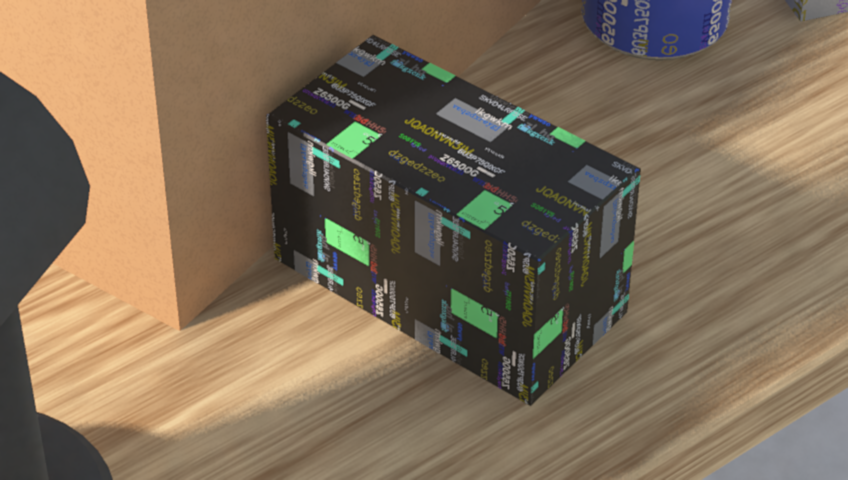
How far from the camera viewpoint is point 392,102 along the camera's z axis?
829 mm

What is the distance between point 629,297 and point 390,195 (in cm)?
11.7

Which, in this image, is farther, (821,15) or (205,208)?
(821,15)

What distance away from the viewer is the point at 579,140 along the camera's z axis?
2.670ft

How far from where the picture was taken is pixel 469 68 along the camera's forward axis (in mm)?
965

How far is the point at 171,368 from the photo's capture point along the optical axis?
0.83 meters

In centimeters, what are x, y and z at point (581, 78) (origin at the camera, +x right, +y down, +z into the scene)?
(6.9, -7.0, 96.0)

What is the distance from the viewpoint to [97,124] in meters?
0.80

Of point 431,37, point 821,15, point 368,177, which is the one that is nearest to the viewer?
point 368,177

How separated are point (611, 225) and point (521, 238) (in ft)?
0.15

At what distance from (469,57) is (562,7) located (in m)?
0.06

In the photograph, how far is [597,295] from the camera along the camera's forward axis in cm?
82.3

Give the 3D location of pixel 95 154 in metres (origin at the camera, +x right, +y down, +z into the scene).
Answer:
(-0.121, -0.032, 0.811)

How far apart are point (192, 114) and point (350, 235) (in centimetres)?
8.1

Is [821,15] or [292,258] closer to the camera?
[292,258]

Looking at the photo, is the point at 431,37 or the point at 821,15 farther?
the point at 821,15

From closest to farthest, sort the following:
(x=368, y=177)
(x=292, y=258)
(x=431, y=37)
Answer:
1. (x=368, y=177)
2. (x=292, y=258)
3. (x=431, y=37)

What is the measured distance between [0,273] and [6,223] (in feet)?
0.05

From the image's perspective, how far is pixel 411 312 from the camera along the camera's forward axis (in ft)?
2.74

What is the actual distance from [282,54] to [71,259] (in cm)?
12.1

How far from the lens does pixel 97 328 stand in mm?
849

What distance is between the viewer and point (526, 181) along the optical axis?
0.80 m

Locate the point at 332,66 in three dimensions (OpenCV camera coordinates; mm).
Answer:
(-35, -67, 845)
